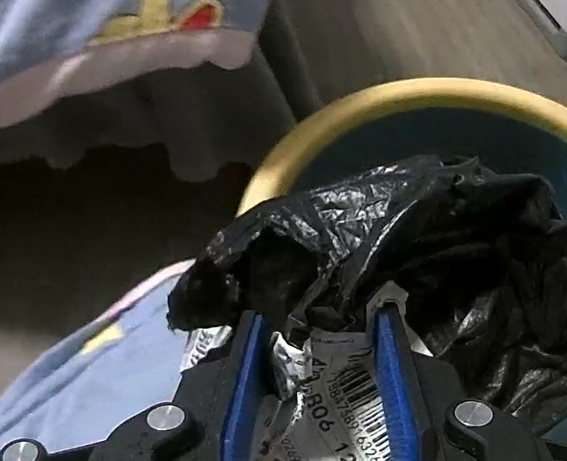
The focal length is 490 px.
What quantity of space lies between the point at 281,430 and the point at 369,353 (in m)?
0.030

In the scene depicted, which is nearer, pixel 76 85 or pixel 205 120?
pixel 76 85

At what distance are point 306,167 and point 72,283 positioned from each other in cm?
40.1

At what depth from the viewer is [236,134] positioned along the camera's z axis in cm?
45.7

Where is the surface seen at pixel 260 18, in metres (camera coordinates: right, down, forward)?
(-0.014, -0.117, 0.254)

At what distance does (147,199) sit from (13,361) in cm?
27.2

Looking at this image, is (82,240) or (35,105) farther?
(82,240)

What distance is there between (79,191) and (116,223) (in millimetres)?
91

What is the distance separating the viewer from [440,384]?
0.085 meters

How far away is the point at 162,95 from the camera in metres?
0.400

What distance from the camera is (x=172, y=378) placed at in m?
0.240

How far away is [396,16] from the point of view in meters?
0.826

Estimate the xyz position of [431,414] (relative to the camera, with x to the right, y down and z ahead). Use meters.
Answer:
(0.025, 0.032, 0.077)

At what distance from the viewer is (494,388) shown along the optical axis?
13.8 cm

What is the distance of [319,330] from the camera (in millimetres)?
119

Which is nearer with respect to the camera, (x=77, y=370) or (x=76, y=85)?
(x=77, y=370)

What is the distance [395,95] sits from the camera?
30.9 cm

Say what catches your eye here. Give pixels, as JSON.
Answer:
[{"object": "wadded black plastic bag", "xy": [426, 251]}]
